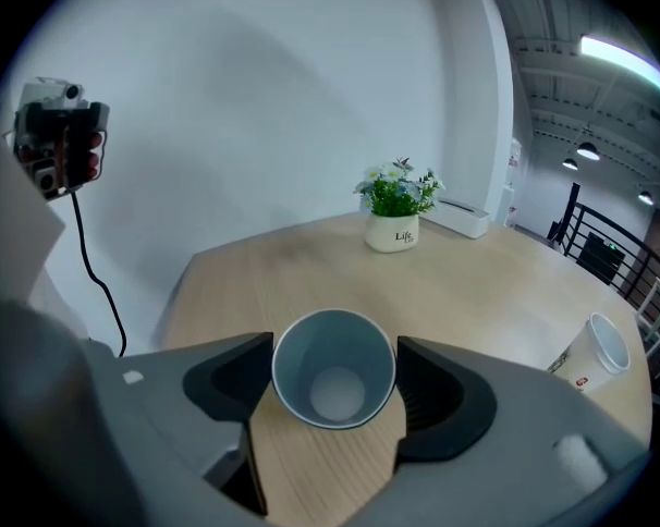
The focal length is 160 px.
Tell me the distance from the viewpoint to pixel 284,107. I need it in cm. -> It's 34.8 cm away.
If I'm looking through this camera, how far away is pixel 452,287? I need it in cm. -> Maybe 24.3 cm.
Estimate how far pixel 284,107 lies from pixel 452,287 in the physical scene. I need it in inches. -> Around 23.7 in, point to point.
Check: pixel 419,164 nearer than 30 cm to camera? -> No
